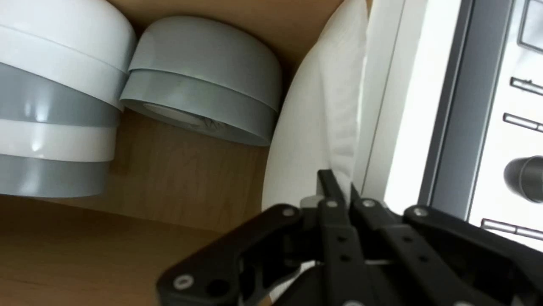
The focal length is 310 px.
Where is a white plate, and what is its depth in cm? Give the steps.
Pixel: (31, 139)
Endpoints: (55, 159), (58, 124)
Size in the image = √((58 − 55)² + (159 − 124)²) = 35 px
True size ≈ 3.3 cm
Depth = focal length × true size / size in the image = 310 × 3.3 / 35 = 29.2 cm
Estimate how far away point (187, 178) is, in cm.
48.7
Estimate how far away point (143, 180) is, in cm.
47.6
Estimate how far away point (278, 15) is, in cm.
27.7
